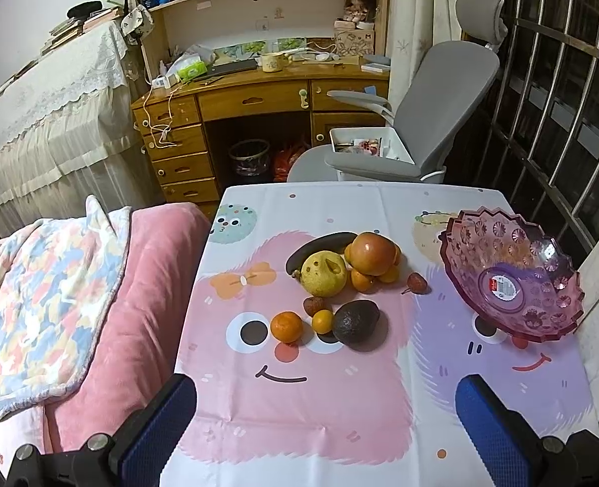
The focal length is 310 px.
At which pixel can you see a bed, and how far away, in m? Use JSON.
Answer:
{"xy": [74, 301], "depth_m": 0.664}

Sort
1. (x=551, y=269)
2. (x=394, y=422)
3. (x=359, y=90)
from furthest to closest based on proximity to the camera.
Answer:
1. (x=359, y=90)
2. (x=551, y=269)
3. (x=394, y=422)

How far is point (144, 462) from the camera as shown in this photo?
6.5 cm

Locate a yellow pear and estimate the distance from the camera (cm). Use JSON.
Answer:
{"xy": [323, 273], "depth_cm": 42.8}

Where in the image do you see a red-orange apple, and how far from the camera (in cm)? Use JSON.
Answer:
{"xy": [373, 252], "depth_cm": 42.4}

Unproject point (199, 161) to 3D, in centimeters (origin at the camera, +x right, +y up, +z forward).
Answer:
(-50.0, 42.3, 145.9)

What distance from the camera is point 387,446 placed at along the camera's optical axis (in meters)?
0.304

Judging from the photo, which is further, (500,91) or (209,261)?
(500,91)

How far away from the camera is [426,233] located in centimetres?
55.3

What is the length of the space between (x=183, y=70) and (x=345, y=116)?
81.2 centimetres

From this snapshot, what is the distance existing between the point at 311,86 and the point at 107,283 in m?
1.057

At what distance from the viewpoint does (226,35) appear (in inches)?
57.01

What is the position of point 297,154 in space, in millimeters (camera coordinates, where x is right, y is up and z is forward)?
(-18, 500, 1675)

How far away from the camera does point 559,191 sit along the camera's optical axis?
1.808 feet

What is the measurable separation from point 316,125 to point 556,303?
1.185 meters

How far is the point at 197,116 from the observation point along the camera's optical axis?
1.287 m

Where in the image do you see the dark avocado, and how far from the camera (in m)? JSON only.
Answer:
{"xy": [356, 321], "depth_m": 0.384}

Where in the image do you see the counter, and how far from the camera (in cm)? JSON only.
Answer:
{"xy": [305, 451], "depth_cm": 31.1}

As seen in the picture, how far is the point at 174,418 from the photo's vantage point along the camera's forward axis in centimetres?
8.7

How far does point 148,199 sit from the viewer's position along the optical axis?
1573 mm

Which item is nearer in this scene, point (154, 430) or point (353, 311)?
point (154, 430)

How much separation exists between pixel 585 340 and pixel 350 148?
3.038ft

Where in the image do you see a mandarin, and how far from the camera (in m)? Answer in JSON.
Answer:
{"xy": [286, 327], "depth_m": 0.402}
